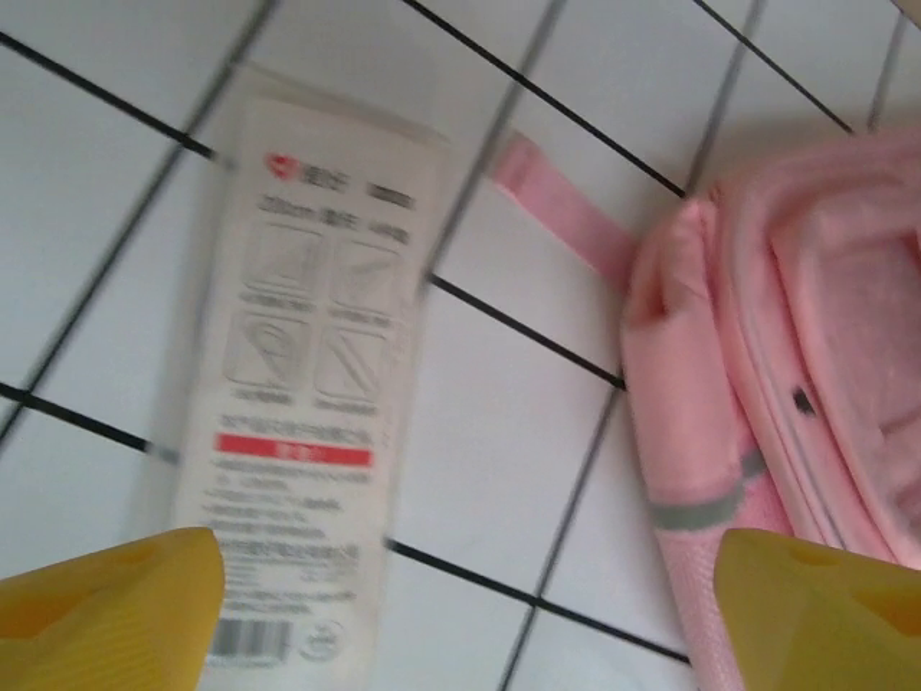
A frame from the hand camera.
> Say whether the arm needs to shift left or right to align with the packet seen at (310, 375). Tell me briefly.
Left.
> How far should the end effector advance along its axis to be level with the packet seen at (310, 375)? Tell me briefly.
About 0.114 metres, forward only.
